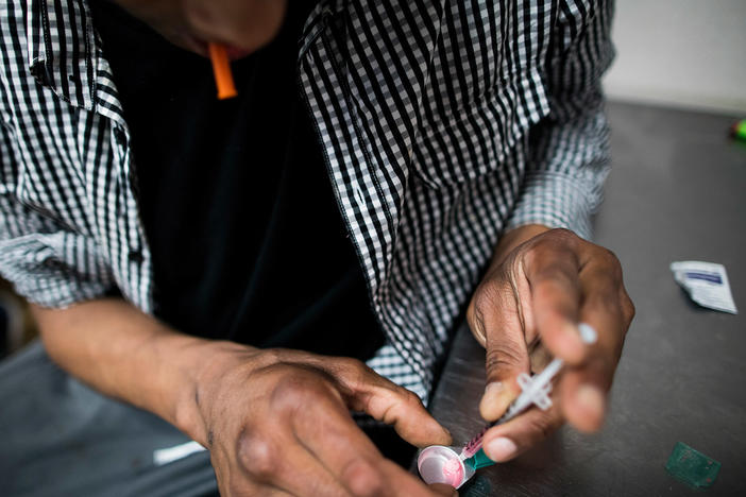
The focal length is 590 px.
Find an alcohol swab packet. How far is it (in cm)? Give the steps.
Pixel: (706, 284)
Opposite edges: (672, 262), (738, 310)
Apparent size = √((738 − 672)² + (310 − 262)²) = 82 px
True size ≈ 6.0 cm
Depth = focal length × true size / apparent size = 590 × 6.0 / 82 = 43.2 cm
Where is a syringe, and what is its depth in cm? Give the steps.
Pixel: (473, 452)
Opposite edges: (426, 482), (596, 333)
Apparent size = √((596 − 426)² + (482 − 333)²) = 226 px
True size ≈ 11.4 cm
Depth = focal length × true size / apparent size = 590 × 11.4 / 226 = 29.8 cm
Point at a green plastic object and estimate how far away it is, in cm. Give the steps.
Pixel: (692, 466)
Opposite edges: (671, 455), (716, 477)
Apparent size = √((716 − 671)² + (477 − 455)²) = 50 px
True size ≈ 2.7 cm
Depth = focal length × true size / apparent size = 590 × 2.7 / 50 = 31.9 cm
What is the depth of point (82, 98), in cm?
33.3
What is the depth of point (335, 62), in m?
0.33
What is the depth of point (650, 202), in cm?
53.2
